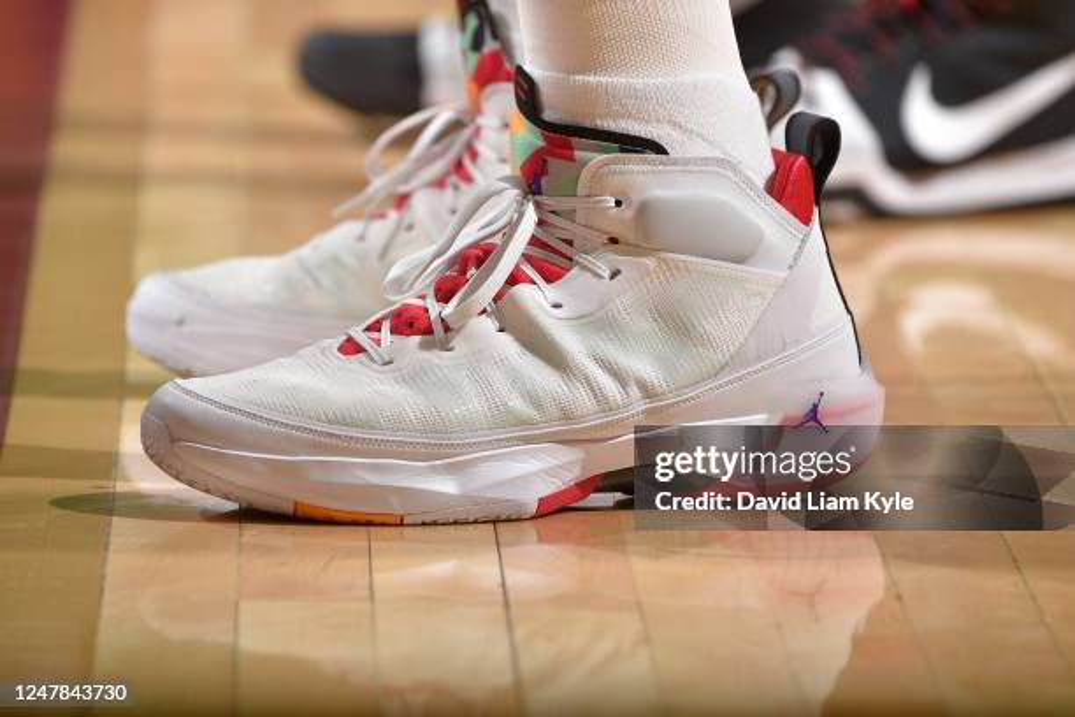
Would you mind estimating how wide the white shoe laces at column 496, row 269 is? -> 0.2 ft
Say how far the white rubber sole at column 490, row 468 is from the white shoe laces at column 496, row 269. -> 0.3 ft
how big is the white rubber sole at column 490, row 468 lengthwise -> 1.0 ft
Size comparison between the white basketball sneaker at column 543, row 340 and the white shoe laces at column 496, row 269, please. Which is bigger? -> the white basketball sneaker
